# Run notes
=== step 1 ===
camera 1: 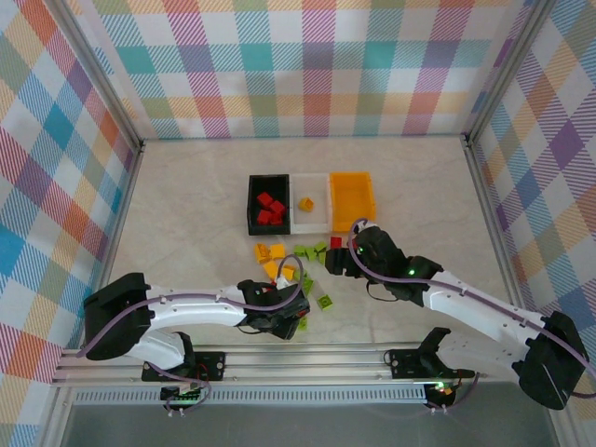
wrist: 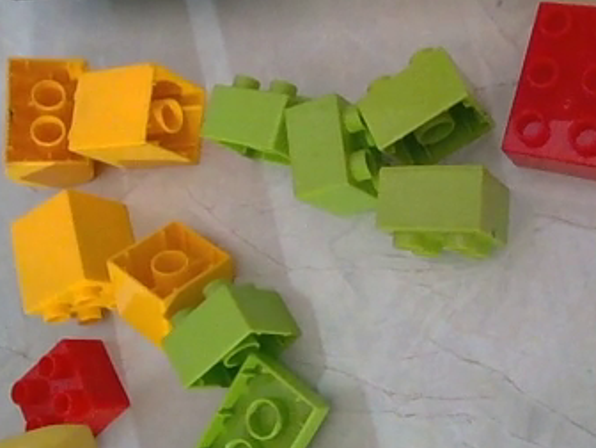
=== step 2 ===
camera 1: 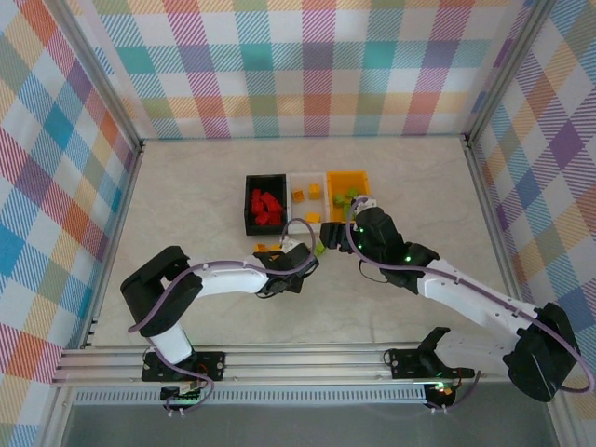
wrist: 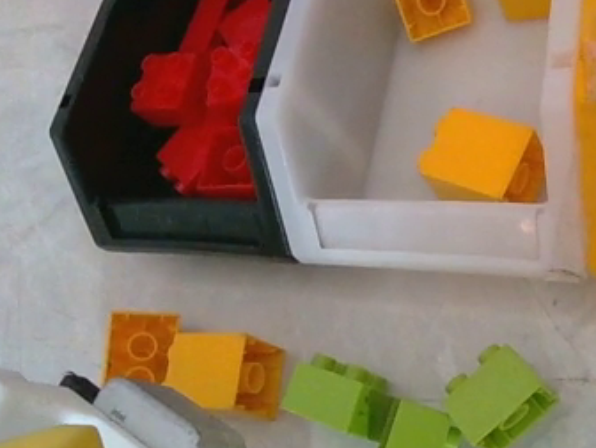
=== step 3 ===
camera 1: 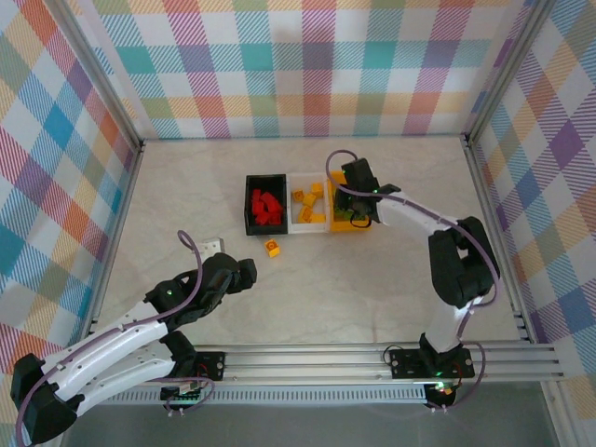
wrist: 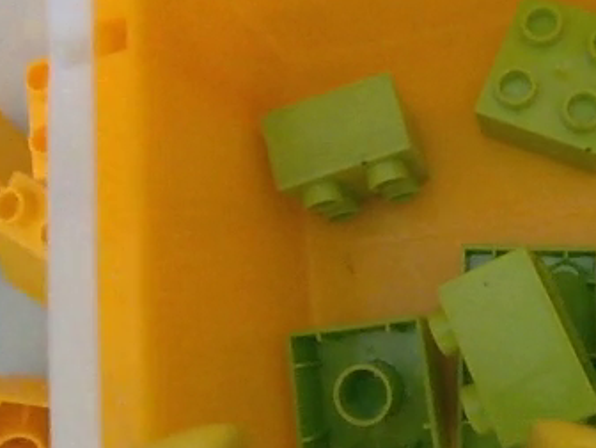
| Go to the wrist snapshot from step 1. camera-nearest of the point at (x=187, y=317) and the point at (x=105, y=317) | point at (x=187, y=317) |
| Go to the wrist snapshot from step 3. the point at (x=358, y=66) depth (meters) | 0.18 |
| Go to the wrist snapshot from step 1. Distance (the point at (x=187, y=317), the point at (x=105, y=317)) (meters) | 0.07 |
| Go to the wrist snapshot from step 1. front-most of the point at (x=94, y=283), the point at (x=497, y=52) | point at (x=497, y=52) |
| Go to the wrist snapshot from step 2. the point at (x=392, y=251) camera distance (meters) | 0.27 |
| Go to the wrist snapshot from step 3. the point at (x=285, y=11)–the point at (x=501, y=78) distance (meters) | 0.05 |
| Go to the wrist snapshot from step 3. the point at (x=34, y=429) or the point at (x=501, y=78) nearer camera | point at (x=501, y=78) |
